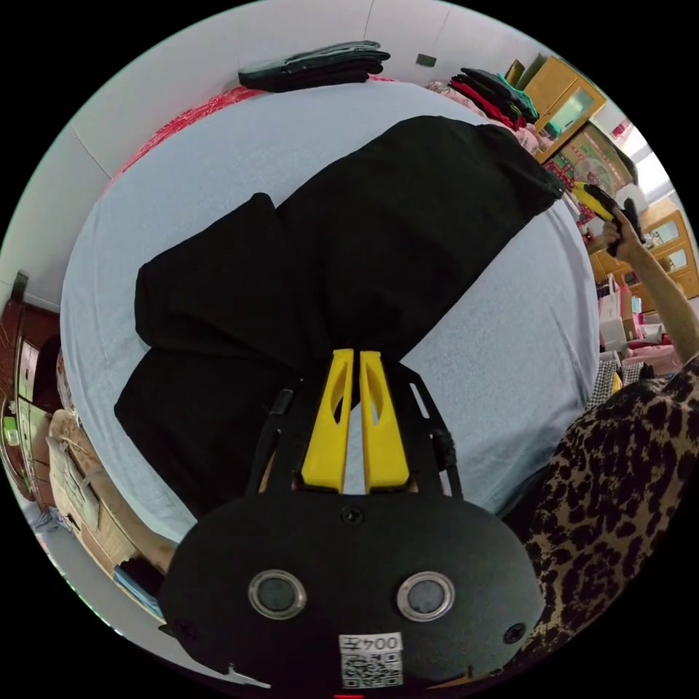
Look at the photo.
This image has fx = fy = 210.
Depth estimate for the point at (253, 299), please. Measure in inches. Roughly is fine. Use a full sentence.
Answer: The point at (253, 299) sits 8 inches from the camera.
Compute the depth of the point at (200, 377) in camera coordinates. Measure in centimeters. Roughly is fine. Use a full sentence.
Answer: From the lens, the point at (200, 377) is about 19 centimeters away.
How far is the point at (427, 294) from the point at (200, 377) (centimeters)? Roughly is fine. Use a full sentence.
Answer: The real-world distance between the point at (427, 294) and the point at (200, 377) is approximately 27 centimeters.
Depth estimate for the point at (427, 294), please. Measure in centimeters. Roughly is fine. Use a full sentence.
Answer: The point at (427, 294) appears at a camera distance of 22 centimeters.
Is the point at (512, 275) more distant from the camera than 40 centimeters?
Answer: No
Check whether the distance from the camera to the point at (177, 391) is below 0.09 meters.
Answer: No
